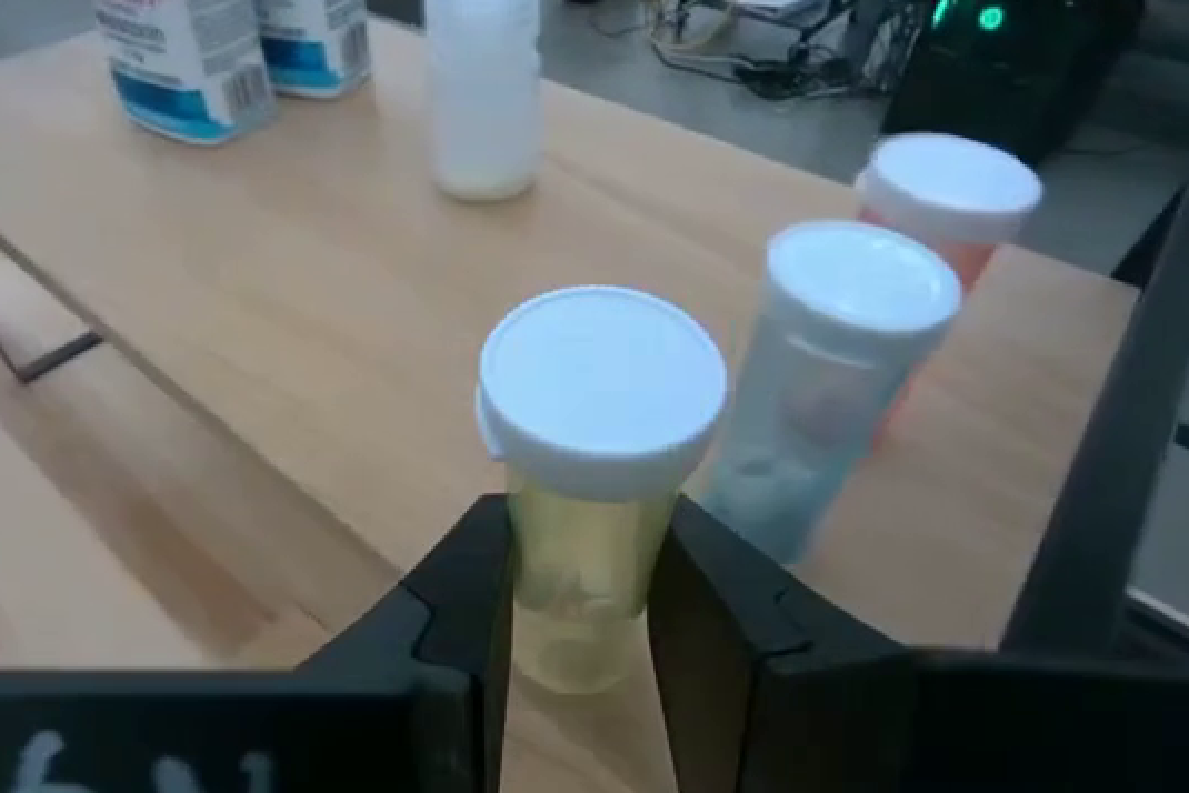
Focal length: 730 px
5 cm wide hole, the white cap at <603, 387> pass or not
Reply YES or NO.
YES
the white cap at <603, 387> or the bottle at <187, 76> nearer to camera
the white cap
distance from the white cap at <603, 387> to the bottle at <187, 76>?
21.9 cm
